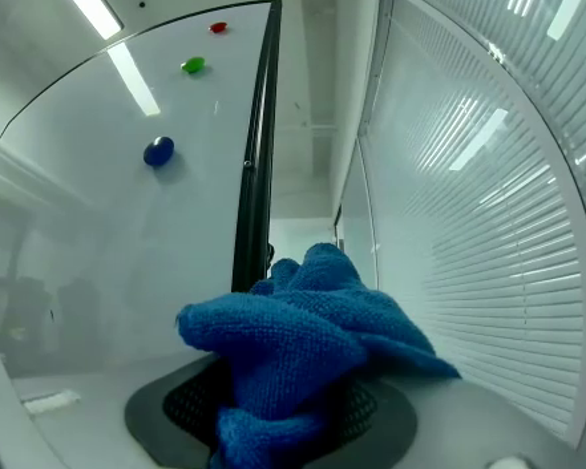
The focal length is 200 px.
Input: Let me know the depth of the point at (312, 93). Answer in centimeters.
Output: The depth is 225.1 centimeters.
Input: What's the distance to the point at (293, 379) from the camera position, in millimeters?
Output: I'd estimate 61 millimeters.
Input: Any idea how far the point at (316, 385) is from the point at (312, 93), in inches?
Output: They're about 112.5 inches apart.
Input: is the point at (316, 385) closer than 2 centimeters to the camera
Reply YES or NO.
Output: NO.
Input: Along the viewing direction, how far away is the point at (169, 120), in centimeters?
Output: It's 17.0 centimeters away.
